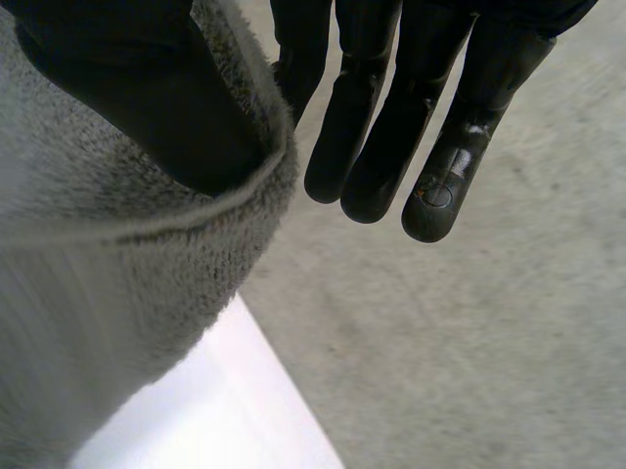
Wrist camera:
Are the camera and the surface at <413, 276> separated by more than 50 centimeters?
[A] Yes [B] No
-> [A] Yes
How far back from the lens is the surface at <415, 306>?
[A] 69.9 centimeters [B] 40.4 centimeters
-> [A] 69.9 centimeters
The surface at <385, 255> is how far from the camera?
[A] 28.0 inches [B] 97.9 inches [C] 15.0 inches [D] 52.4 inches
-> [A] 28.0 inches
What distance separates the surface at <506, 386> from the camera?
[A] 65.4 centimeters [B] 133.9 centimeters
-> [A] 65.4 centimeters
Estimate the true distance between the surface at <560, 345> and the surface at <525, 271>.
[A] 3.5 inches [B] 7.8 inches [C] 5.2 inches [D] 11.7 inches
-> [C] 5.2 inches
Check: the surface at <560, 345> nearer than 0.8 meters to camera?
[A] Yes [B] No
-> [A] Yes
